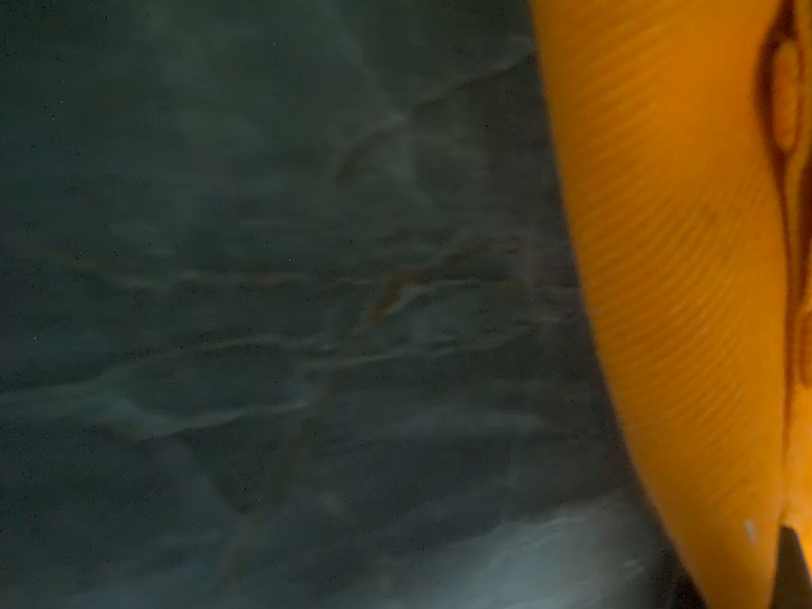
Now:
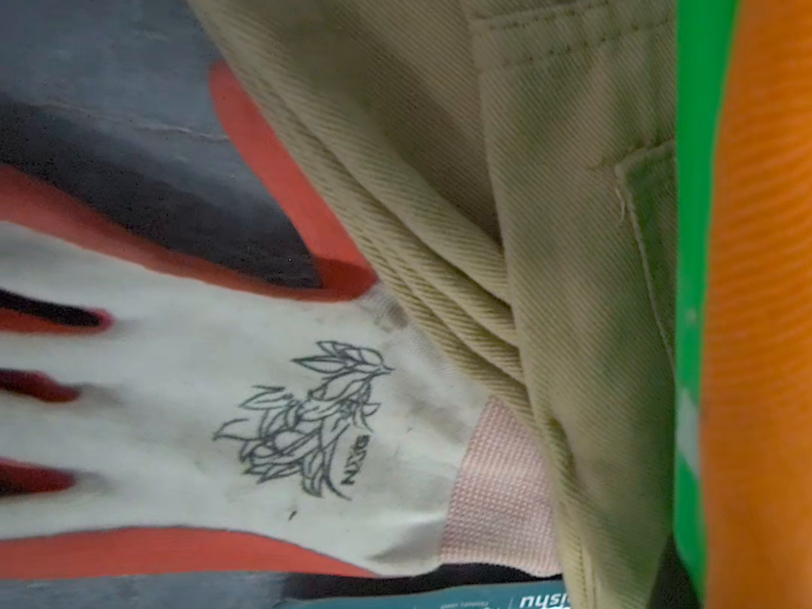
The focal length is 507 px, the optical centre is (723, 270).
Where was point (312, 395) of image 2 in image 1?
out of view
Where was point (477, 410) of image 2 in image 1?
out of view
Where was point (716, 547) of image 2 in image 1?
moved
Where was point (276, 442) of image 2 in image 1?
out of view
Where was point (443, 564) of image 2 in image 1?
out of view
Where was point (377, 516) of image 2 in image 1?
out of view
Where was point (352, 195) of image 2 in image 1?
out of view
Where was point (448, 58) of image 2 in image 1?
out of view
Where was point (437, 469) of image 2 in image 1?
out of view
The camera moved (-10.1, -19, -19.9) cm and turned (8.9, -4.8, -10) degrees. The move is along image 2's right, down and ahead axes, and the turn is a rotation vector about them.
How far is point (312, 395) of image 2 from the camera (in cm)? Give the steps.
Same point in image 1: out of view, so can't triangulate
Depth by eye ≈ 13.5 cm
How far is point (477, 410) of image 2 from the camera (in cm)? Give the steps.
Same point in image 1: out of view, so can't triangulate
Depth by eye ≈ 15.3 cm
